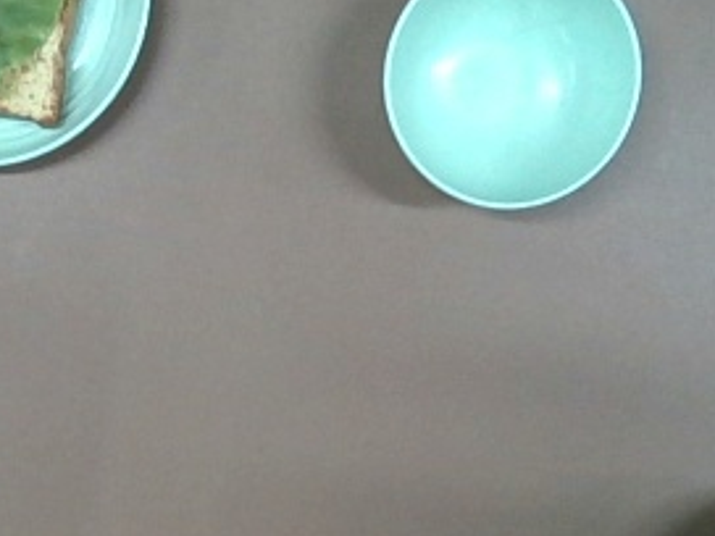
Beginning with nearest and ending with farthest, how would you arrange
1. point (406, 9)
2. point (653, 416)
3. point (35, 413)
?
point (406, 9), point (35, 413), point (653, 416)

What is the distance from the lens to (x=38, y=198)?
0.590 meters

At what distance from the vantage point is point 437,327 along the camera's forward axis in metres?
0.620

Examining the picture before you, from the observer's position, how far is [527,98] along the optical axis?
23.94 inches

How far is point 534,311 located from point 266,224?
168 millimetres

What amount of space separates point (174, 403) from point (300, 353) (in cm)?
8.2

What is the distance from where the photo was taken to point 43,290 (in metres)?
0.593

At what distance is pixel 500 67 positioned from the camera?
1.988ft

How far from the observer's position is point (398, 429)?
2.037 ft

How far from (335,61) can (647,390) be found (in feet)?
0.889

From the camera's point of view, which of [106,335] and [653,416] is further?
[653,416]

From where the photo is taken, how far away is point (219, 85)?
0.598m

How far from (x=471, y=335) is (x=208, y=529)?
0.653 ft

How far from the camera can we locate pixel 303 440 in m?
0.615

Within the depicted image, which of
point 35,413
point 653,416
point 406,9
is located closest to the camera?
point 406,9

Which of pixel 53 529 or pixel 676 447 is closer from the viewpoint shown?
pixel 53 529

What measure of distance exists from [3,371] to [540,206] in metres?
0.334

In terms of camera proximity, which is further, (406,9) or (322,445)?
(322,445)

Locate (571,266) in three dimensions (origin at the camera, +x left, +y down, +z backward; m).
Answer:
(-0.125, 0.001, -0.627)

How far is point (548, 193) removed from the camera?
1.879ft

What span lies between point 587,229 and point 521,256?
0.135 ft

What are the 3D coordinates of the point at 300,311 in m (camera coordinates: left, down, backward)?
(0.035, 0.027, -0.611)

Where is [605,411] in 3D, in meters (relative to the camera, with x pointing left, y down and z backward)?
(-0.149, 0.088, -0.634)
